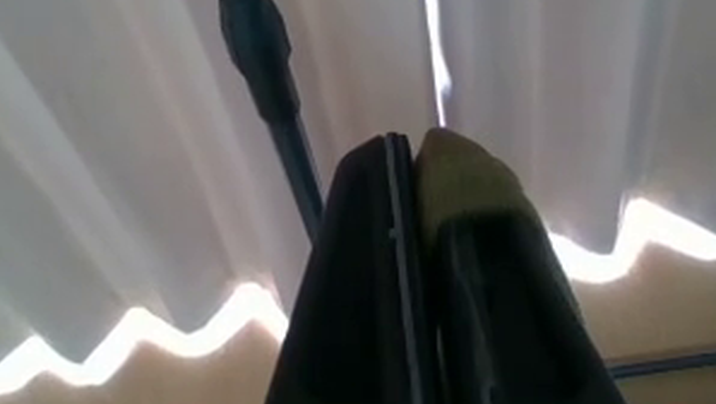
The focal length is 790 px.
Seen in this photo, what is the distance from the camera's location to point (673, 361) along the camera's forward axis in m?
1.107

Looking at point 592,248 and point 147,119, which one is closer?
point 147,119

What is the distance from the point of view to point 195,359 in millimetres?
1246

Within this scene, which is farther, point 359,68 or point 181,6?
point 359,68

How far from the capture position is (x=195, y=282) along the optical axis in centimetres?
114.9

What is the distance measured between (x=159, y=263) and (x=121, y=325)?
250 mm

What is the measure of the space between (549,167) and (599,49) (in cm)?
21.2

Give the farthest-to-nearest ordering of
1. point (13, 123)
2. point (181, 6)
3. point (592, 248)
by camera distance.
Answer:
point (592, 248)
point (13, 123)
point (181, 6)

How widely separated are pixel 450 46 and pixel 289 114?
37.5 centimetres

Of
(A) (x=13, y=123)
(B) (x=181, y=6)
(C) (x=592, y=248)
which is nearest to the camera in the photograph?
(B) (x=181, y=6)

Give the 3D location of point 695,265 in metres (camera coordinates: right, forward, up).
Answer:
(0.504, 1.182, -0.095)

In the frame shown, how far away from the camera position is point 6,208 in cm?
94.0

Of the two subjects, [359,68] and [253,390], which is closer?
[359,68]

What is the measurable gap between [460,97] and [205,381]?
637 millimetres

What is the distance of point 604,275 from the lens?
1.192 meters

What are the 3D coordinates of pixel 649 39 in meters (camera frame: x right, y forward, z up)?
(0.302, 0.818, 0.169)

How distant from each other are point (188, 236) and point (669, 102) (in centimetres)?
62.7

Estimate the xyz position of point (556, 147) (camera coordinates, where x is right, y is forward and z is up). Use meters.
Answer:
(0.242, 0.972, 0.067)

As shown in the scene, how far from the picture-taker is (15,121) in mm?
820

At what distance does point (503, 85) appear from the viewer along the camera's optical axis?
0.865m

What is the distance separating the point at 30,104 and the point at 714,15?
703 millimetres

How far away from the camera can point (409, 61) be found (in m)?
0.808

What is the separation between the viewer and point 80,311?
117.7 cm
